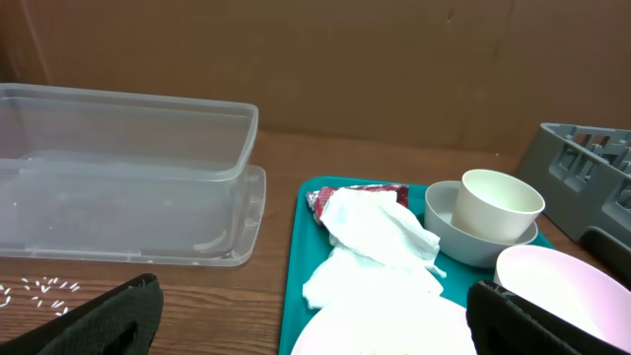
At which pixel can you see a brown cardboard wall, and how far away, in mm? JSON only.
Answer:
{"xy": [394, 59], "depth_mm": 547}

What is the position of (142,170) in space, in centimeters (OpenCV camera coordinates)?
(-13.9, -0.7, 25.4)

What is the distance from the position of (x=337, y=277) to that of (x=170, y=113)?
11.68 inches

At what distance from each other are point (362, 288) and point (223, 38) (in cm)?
44.6

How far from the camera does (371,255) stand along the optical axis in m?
0.314

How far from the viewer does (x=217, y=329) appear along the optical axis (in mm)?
257

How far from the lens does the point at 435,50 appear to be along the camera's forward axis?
21.32 inches

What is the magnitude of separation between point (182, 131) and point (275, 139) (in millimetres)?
187

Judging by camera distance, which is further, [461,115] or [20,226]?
[461,115]

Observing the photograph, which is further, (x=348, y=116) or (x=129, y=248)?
(x=348, y=116)

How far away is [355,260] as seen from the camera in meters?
0.314

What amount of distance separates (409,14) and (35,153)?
585 millimetres

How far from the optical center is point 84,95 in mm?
397

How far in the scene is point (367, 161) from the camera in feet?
1.799

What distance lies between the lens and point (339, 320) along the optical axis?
0.841 feet

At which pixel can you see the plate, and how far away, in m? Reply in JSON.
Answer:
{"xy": [394, 330], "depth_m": 0.263}

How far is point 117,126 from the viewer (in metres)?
0.423

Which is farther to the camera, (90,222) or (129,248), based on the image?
(129,248)

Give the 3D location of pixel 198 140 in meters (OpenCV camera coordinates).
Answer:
(-0.160, -0.052, 0.434)
